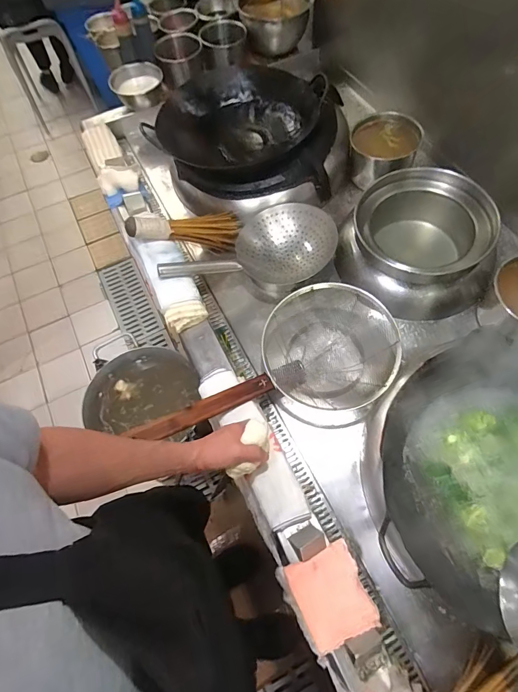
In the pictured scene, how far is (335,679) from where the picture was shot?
0.621 metres

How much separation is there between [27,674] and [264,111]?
4.246 feet

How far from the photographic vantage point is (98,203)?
2107mm

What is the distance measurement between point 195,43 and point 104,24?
14.71 inches

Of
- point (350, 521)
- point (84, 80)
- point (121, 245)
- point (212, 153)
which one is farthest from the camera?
point (84, 80)

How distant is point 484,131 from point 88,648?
1.408 m

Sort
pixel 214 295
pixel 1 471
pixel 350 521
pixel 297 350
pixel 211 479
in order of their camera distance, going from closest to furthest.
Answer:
pixel 1 471 → pixel 350 521 → pixel 297 350 → pixel 214 295 → pixel 211 479

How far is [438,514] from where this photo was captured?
2.061 feet

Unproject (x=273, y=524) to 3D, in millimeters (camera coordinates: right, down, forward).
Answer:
(26, 315, 664)

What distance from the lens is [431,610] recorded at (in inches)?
26.40

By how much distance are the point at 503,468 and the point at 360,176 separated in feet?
2.796

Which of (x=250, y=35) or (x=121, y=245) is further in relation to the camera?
(x=121, y=245)

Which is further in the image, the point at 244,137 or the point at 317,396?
the point at 244,137

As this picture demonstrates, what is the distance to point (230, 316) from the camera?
1033 mm

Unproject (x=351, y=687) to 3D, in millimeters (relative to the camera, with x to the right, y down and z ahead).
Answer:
(143, 530, 579)

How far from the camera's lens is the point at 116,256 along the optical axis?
78.60 inches

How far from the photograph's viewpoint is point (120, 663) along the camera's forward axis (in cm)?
28.1

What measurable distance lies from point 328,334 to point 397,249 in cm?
33.9

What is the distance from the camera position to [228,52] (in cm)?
124.7

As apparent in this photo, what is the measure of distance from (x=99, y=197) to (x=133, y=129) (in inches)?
38.05

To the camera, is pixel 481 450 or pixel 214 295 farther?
pixel 214 295

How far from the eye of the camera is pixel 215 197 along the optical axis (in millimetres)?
1073

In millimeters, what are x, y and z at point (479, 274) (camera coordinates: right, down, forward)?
(498, -162, 859)
